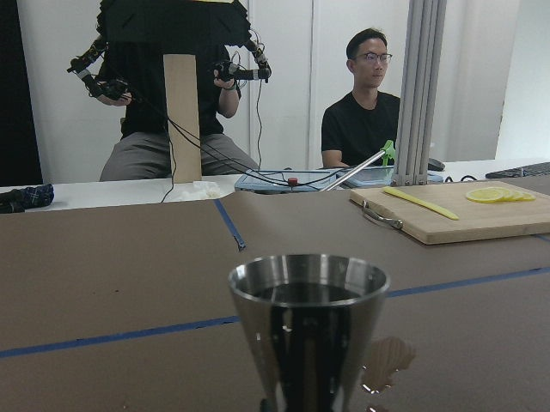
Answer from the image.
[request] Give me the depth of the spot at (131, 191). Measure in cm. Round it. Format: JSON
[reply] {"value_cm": 120}
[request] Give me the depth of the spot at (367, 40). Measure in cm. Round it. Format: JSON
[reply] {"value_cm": 184}
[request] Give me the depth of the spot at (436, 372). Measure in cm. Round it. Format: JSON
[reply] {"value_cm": 29}
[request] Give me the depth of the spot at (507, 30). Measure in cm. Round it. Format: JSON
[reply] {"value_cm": 228}
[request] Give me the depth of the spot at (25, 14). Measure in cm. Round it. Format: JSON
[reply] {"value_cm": 211}
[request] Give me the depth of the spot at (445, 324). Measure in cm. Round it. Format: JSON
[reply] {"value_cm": 35}
